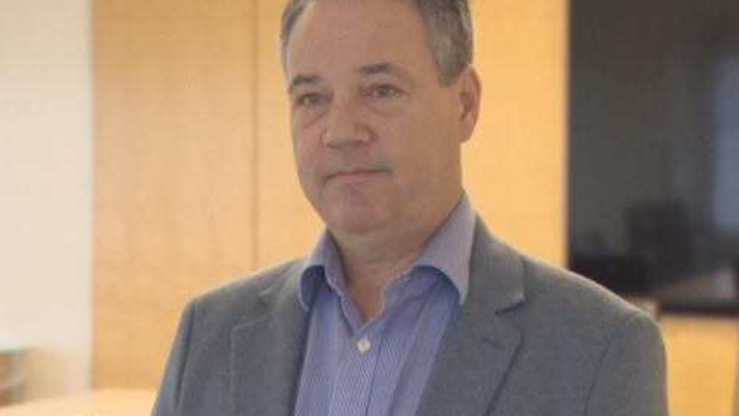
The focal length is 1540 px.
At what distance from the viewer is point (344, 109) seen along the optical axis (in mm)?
1524

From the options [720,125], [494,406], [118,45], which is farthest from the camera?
[118,45]

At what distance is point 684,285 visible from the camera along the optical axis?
18.9ft

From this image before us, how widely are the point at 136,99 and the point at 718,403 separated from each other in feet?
9.15

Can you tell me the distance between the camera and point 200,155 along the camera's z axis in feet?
21.8

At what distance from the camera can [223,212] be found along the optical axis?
661 centimetres

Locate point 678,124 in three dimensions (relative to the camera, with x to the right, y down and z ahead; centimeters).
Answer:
(115, -31, 578)

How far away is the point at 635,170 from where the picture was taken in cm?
585

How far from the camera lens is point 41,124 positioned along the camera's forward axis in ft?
22.7

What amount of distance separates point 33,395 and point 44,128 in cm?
120

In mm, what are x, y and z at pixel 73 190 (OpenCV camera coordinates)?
(-1327, -81, 6902)

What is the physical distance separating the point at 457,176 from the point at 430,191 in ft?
0.17

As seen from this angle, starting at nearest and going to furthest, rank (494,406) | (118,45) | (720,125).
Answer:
(494,406), (720,125), (118,45)

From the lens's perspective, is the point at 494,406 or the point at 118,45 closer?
the point at 494,406

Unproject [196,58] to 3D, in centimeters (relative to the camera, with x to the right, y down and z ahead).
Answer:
(-75, -64, 664)

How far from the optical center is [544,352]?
150cm

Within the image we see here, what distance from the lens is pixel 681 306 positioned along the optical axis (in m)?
5.78

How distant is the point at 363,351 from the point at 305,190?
0.58ft

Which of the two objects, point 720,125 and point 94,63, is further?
point 94,63

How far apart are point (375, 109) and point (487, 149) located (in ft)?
15.1

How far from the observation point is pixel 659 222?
19.1 feet

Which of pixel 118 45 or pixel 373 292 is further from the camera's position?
pixel 118 45

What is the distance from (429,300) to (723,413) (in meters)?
4.43
